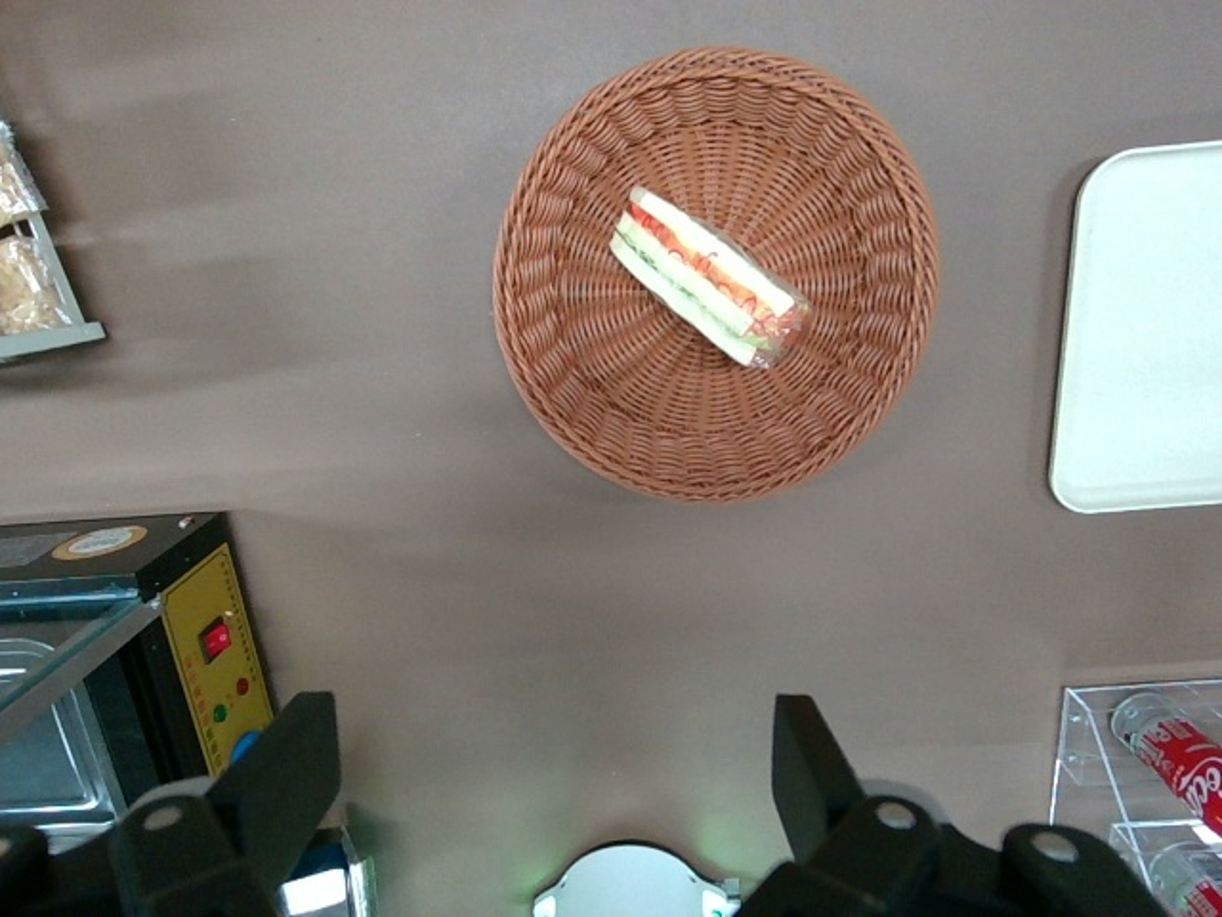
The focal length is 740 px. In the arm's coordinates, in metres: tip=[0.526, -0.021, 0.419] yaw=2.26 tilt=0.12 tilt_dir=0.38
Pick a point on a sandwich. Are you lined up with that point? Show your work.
Sandwich: pixel (701, 279)
Going straight down, the gripper lands at: (616, 384)
Error right in the picture ≈ 0.055 m
Error up in the picture ≈ 0.079 m
Picture right, in the arm's axes = (cos(yaw), sin(yaw)) = (cos(2.26), sin(2.26)) = (-0.636, 0.772)
Picture up, in the arm's axes = (-sin(yaw), cos(yaw)) = (-0.772, -0.636)
Move = error right × picture right + error up × picture up = 0.055 × (-0.636, 0.772) + 0.079 × (-0.772, -0.636) = (-0.096, -0.008) m
New position = tip + move = (0.526, -0.021) + (-0.096, -0.008) = (0.430, -0.029) m
Length of the move = √((-0.096)² + (-0.008)²) = 0.096 m
Lined up (within 0.02 m)? 0.096 ≥ 0.02, so no
